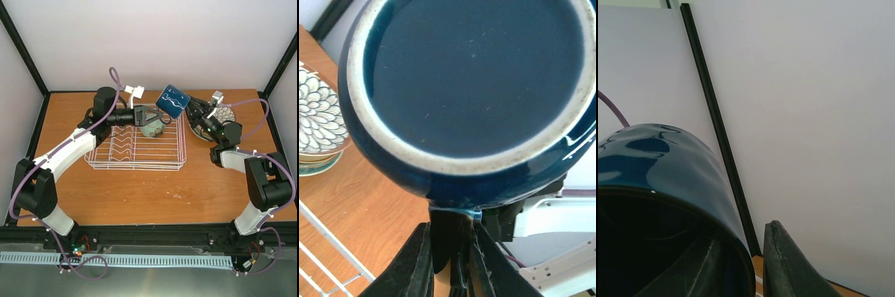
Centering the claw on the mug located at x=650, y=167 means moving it 0.031 metres to the left and 0.032 metres up.
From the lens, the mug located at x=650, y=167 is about 0.076 metres away.
